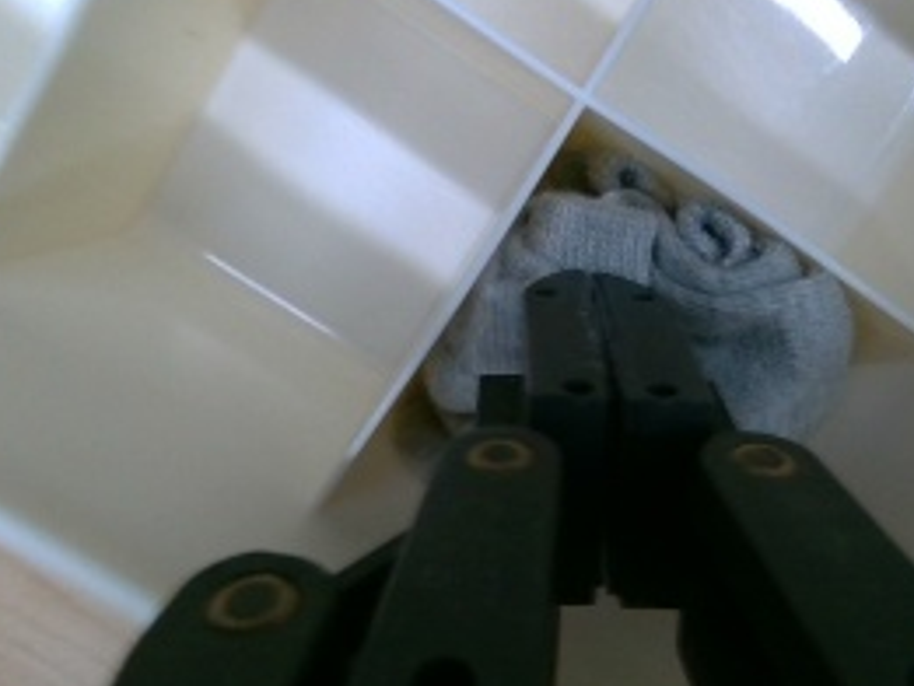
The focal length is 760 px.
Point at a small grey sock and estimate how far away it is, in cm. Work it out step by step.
Location: (765, 316)
Edge pixels: (656, 262), (837, 388)
Apparent size = sqrt((837 - 656)^2 + (388 - 262)^2) = 221 px
Real size ≈ 2.7 cm
Distance from the camera = focal length * real size / apparent size = 760 * 2.7 / 221 = 9.3 cm
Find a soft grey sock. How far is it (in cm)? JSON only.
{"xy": [583, 232], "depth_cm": 9.9}
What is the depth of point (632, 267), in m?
0.10
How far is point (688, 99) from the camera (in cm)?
13.6
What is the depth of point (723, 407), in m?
0.08
